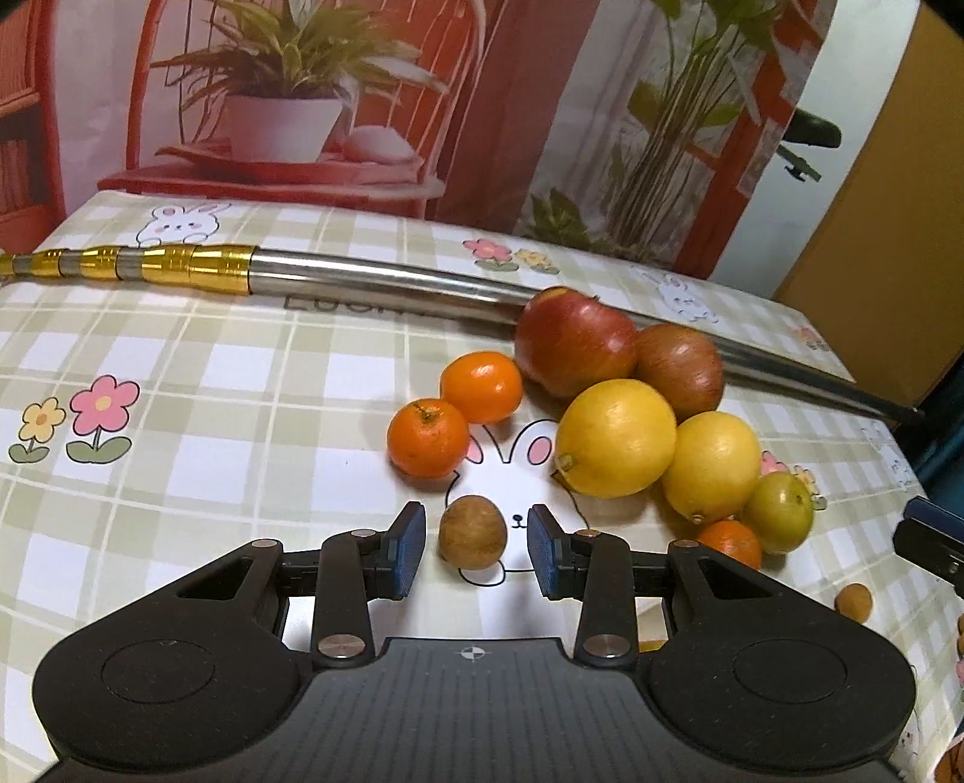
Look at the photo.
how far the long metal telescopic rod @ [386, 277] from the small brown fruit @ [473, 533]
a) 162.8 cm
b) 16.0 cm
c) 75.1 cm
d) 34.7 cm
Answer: b
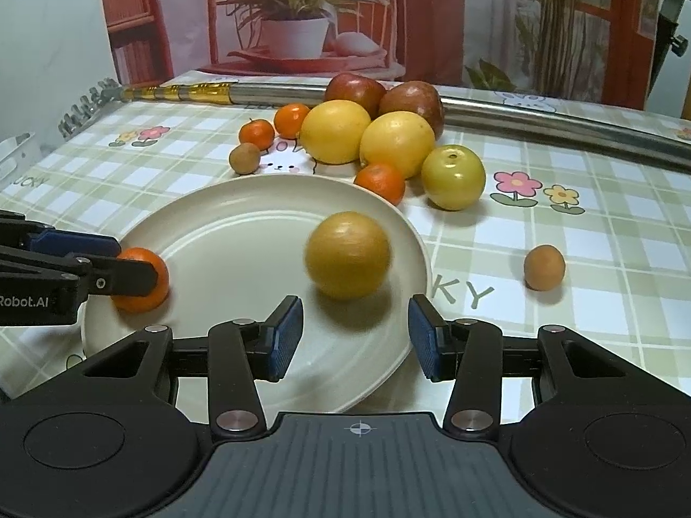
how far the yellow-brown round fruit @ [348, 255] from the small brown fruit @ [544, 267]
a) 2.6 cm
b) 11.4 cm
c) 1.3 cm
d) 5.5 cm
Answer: b
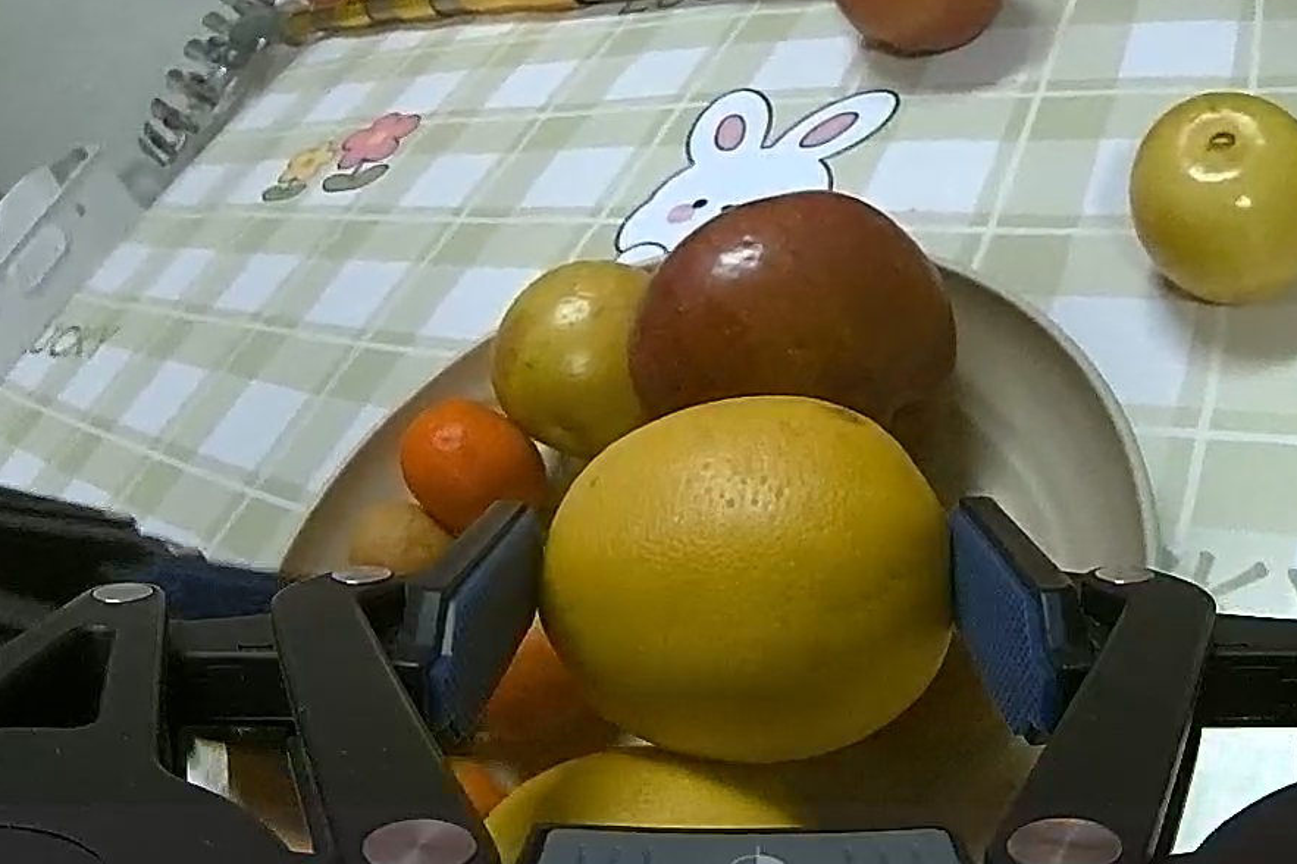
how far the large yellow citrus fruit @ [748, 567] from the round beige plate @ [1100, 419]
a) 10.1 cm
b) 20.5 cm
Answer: a
